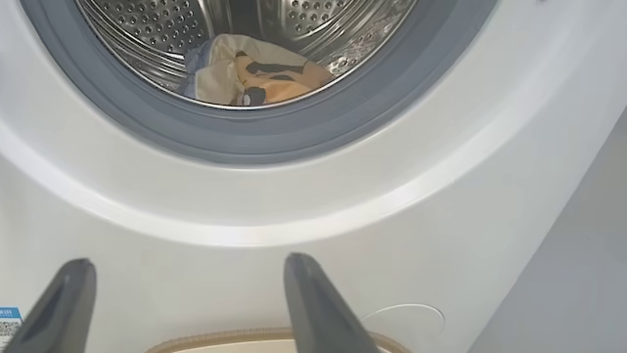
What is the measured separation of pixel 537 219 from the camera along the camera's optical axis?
0.489m

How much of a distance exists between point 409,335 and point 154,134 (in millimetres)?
374

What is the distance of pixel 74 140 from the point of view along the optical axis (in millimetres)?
349

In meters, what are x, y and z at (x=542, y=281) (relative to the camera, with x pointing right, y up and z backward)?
(0.326, -0.152, -0.786)

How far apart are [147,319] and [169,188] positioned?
15.9 centimetres

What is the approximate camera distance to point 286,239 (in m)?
0.440

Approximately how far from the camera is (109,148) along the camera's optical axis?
36.2cm

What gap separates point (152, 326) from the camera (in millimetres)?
476

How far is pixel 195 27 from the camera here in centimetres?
64.7

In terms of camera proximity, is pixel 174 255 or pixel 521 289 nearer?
pixel 174 255

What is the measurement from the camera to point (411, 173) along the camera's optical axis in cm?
43.8

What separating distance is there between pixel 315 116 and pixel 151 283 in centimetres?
21.6

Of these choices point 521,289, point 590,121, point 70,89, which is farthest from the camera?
point 521,289

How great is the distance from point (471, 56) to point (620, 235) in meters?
0.675

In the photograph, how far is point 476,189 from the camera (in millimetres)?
447

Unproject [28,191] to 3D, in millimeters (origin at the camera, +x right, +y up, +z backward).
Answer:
(-222, -11, -343)

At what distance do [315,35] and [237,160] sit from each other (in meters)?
0.364

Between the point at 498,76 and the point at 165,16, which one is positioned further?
the point at 165,16

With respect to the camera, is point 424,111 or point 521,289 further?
point 521,289

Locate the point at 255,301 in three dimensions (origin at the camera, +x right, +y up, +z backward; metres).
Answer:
(-0.058, -0.125, -0.483)

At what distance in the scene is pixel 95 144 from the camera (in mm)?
357

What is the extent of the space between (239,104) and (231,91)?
0.022 m

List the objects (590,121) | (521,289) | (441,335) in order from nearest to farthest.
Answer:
(590,121) < (441,335) < (521,289)
